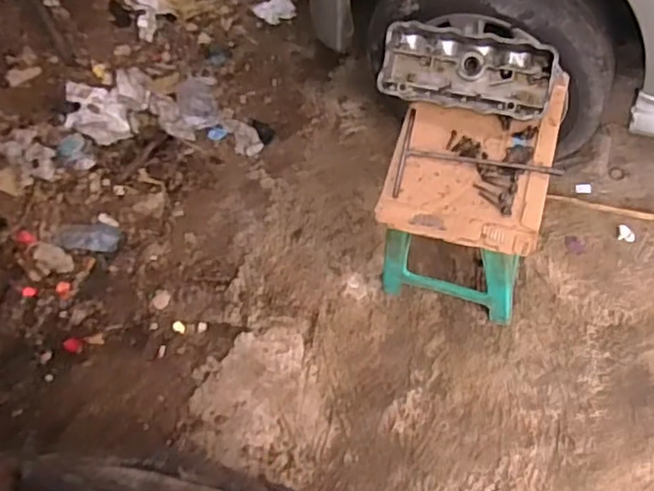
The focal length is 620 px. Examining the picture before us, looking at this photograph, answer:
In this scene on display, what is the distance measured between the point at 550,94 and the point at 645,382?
0.709 m

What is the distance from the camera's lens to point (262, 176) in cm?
167.4

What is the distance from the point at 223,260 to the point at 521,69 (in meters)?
0.842

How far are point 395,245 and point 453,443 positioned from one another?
17.97 inches

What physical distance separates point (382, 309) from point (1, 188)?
2.979 ft

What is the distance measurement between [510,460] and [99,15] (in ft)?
5.033

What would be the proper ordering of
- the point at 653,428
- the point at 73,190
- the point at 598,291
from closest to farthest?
the point at 653,428, the point at 598,291, the point at 73,190

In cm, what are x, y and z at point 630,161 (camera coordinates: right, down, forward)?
(81.6, -22.6, 154.4)

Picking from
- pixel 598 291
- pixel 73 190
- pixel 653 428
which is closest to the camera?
pixel 653 428

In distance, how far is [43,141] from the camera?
5.489 feet

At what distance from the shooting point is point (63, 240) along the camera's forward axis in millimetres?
1613

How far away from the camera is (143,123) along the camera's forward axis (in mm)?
1728

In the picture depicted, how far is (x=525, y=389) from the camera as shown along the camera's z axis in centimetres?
136.3

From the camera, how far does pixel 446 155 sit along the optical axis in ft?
3.703

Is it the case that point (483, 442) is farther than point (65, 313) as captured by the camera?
No

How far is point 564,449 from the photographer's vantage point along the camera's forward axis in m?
1.293

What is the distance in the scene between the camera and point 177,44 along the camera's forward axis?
1.825 meters

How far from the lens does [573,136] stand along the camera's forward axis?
1.363 meters

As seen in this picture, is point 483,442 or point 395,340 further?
point 395,340

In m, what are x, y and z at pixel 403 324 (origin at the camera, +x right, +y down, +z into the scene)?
(0.196, 0.191, 1.491)

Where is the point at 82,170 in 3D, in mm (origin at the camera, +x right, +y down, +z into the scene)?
(-555, -175, 1667)

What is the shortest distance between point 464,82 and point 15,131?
3.554 feet
